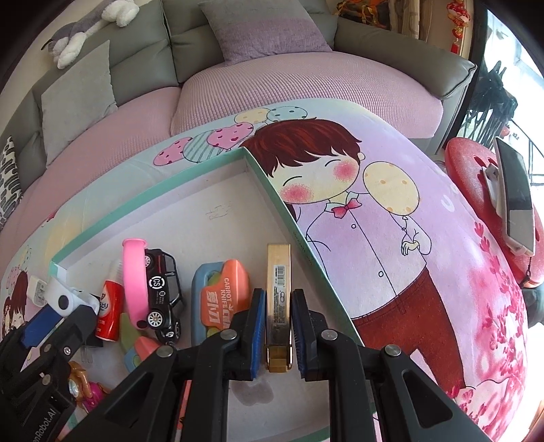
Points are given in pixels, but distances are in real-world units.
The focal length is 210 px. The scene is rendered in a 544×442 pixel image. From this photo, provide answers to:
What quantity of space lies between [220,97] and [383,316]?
1.483 feet

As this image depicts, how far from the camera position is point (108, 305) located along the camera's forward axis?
0.129 meters

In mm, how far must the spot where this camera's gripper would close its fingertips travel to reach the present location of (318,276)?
29

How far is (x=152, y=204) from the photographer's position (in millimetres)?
185

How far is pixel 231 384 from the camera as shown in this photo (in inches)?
4.59

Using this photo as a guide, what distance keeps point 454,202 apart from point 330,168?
0.479ft

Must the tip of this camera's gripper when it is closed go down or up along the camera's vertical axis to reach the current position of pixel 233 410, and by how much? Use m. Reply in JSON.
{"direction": "down", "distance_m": 0.081}

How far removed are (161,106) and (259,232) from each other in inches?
21.31

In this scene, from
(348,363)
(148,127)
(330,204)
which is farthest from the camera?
(148,127)

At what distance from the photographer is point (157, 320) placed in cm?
10.9

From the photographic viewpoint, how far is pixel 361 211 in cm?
16.5

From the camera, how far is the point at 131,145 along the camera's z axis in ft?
1.060

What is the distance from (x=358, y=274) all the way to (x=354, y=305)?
23 millimetres

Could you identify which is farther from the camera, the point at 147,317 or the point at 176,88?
the point at 176,88

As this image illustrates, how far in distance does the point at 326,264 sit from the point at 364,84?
481mm

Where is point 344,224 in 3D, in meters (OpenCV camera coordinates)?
(0.055, -0.012, 0.162)

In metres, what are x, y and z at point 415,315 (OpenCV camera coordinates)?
(0.103, 0.055, 0.122)

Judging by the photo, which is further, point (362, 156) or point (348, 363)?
point (362, 156)

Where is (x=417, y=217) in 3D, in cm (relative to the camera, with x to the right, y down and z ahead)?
(12.7, -2.0, 15.6)

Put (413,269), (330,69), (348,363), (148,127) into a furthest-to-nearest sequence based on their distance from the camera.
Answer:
(330,69)
(148,127)
(413,269)
(348,363)

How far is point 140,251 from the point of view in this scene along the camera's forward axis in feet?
0.393

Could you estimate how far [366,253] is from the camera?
14.8 cm

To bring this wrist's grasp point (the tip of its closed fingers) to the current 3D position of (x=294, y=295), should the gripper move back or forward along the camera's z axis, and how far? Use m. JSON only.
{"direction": "back", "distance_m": 0.019}

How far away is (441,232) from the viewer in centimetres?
14.6

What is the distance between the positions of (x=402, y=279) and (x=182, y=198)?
0.700 ft

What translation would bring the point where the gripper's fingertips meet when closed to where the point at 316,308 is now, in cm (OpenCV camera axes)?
(2.7, 1.1, 0.8)

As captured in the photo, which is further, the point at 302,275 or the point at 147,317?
the point at 302,275
